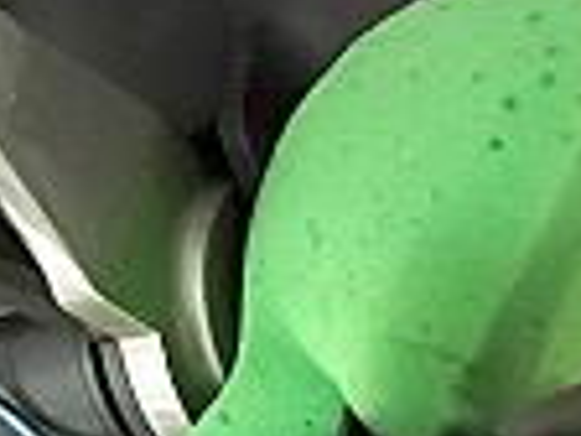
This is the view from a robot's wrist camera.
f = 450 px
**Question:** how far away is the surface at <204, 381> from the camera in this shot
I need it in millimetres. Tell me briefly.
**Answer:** Seen from the camera, the surface at <204, 381> lies at a depth of 148 millimetres.

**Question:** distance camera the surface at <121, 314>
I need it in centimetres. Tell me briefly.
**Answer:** Along the camera's viewing axis, the surface at <121, 314> is 13.1 centimetres out.

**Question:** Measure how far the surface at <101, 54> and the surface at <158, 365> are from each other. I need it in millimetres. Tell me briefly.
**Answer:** Going straight from the surface at <101, 54> to the surface at <158, 365> covers 218 millimetres.

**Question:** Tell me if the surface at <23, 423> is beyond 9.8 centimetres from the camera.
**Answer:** yes

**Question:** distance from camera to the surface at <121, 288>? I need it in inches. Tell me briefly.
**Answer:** The estimated depth of the surface at <121, 288> from the camera is 5.2 inches.

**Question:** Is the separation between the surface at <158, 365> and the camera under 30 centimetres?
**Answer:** yes

